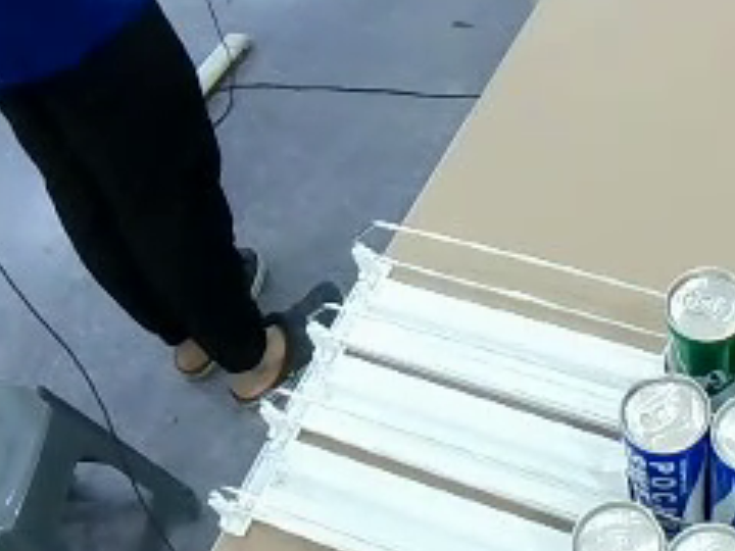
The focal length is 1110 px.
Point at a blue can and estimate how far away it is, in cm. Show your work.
Pixel: (666, 411)
Edges: (626, 453), (708, 453)
Size in the image = 708 − 626 = 82 px
True size ≈ 4.6 cm
Depth = focal length × true size ÷ size in the image = 1110 × 4.6 ÷ 82 = 62.3 cm
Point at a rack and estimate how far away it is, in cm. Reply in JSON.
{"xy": [442, 445], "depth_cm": 77.6}
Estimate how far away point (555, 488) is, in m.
0.741
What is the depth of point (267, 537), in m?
0.771
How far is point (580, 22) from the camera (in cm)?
96.1
